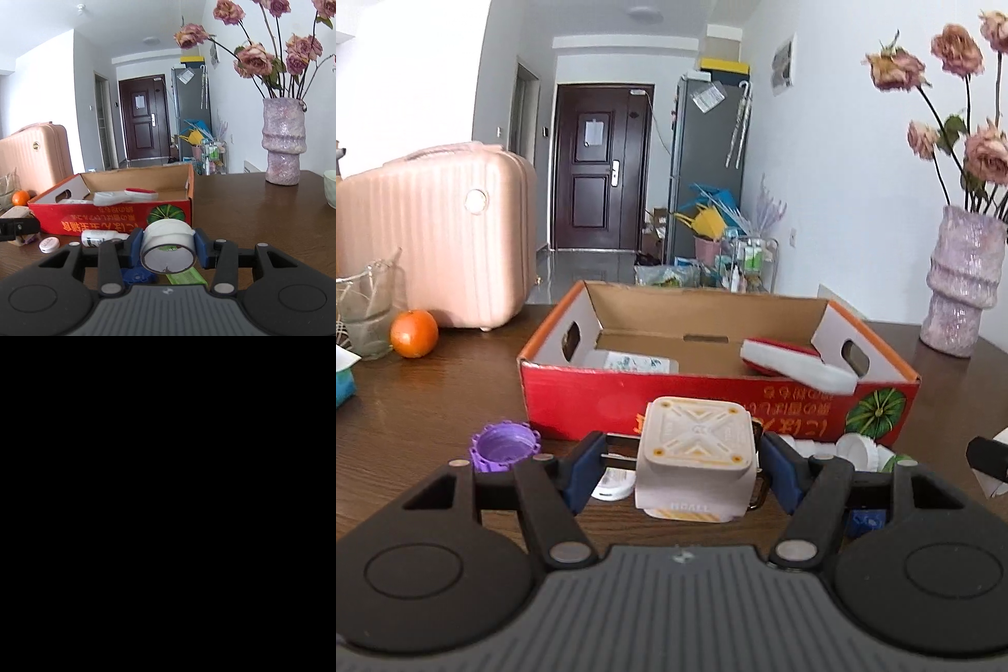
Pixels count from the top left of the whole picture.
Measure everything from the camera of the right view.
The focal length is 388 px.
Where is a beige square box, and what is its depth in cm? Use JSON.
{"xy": [695, 458], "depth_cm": 12.4}
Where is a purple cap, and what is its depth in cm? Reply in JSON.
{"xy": [504, 446], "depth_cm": 27.5}
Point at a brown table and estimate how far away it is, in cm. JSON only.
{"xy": [444, 393], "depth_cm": 34.3}
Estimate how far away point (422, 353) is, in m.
0.396
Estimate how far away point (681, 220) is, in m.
2.868
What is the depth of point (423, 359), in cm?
40.0
